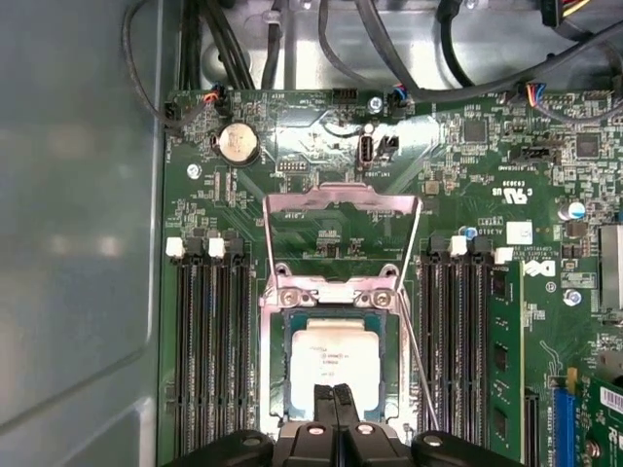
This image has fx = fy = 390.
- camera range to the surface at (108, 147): 0.155 m.
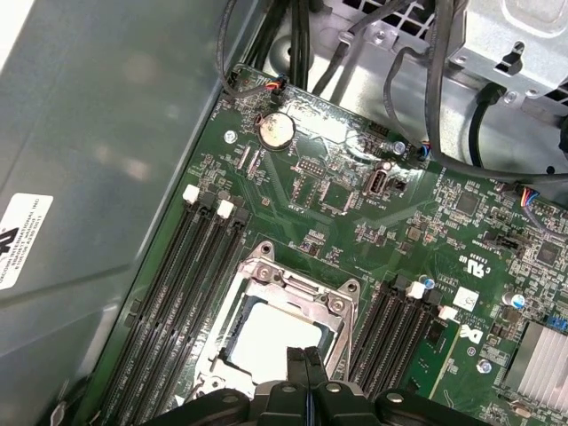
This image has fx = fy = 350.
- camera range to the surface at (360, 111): 0.225 m.
